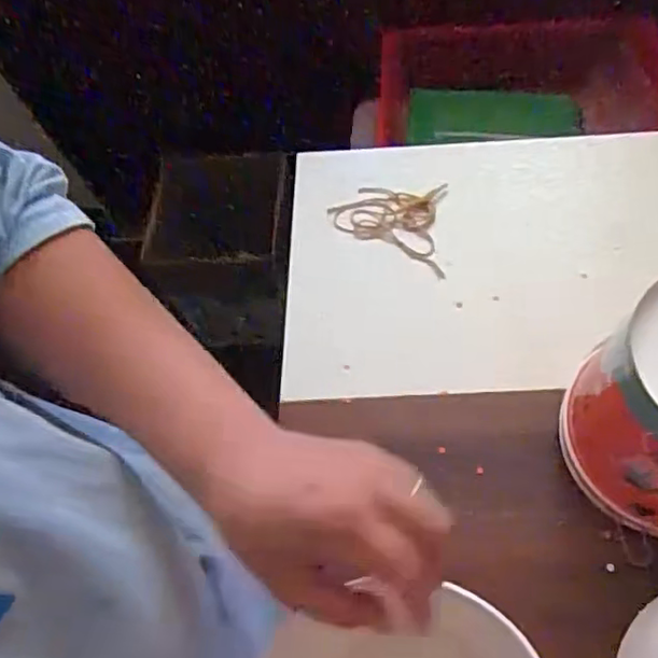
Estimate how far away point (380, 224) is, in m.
0.621
